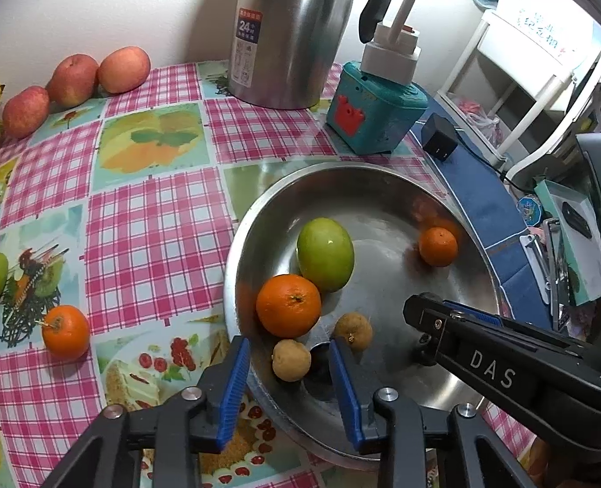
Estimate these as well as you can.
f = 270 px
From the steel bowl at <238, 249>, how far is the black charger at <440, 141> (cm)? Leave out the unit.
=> 30.7
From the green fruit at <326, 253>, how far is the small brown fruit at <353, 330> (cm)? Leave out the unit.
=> 5.2
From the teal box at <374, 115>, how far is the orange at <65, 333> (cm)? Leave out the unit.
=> 30.1
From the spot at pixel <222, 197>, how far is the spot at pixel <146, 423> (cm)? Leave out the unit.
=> 18.2
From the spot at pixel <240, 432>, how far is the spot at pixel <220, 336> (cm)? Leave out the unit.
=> 6.4
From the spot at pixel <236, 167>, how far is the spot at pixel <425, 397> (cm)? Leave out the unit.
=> 25.1
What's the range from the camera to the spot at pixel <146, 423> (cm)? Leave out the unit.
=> 5.6
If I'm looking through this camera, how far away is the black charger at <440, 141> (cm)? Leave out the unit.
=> 31.0
